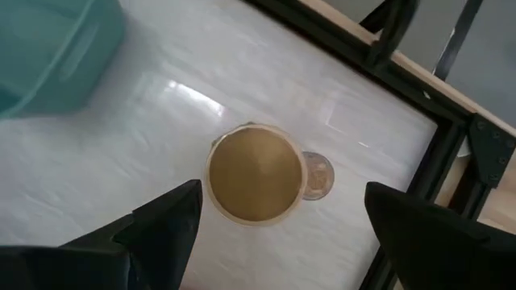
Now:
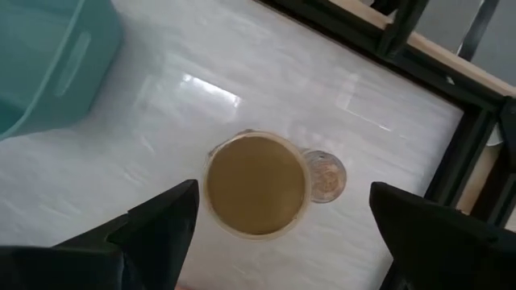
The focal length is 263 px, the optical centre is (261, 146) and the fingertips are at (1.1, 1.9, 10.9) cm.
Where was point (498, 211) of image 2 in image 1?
[467, 213]
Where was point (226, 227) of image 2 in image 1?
[224, 212]
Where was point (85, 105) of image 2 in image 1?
[83, 96]
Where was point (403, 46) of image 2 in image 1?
[387, 61]
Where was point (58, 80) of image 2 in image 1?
[62, 67]
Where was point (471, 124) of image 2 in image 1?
[444, 136]
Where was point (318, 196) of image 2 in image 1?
[307, 193]
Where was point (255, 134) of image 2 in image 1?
[257, 126]
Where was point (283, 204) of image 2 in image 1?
[279, 193]
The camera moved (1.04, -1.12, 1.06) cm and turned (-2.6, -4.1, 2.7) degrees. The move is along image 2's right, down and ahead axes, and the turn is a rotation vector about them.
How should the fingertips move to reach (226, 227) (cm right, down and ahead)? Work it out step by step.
In image 1: (224, 212)
Lens distortion: small
With the camera's turn undone = (224, 212) rotated by (2.6, 4.1, -2.7) degrees = (246, 200)
Disparity in y = 200 - 227 = -27 px
Pixels from centre = 200 - 146 = 54 px
Depth = (focal length · move down - pixels from centre · move ahead) / disparity = (263 · (-1.12) - 54 · 1.06) / (-27) = (-294.56 - 57.24) / (-27) = -351.8 / (-27) = 13.0 cm
Right of the camera = (x - centre x) · depth / focal length = (226 - 261) · 13.0 / 263 = -1.7 cm
Down from the camera = (y - centre y) · depth / focal length = (227 - 146) · 13.0 / 263 = 4.0 cm
From the fingertips = (right, down, depth) - fingertips = (-1.7, 4.0, 13.0) - (1.1, 1.9, 10.9) = (-2.8, 2.1, 2.1) cm
Between the fingers? no
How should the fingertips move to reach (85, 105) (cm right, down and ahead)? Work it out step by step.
In image 1: (83, 96)
Lens distortion: small
With the camera's turn undone = (83, 96) rotated by (2.6, 4.1, -2.7) degrees = (106, 94)
Disparity in x = 106 - 85 = 21 px
Pixels from centre = 106 - 261 = -155 px
Depth = (focal length · move right - pixels from centre · move ahead) / disparity = (263 · 1.04 - (-155) · 1.06) / 21 = (273.52 - (-164.3)) / 21 = 437.82 / 21 = 20.8 cm
Right of the camera ≈ -14.1 cm
Down from the camera ≈ -3.3 cm
From the fingertips = (right, down, depth) - fingertips = (-14.1, -3.3, 20.8) - (1.1, 1.9, 10.9) = (-15.2, -5.2, 9.9) cm
Between the fingers? no
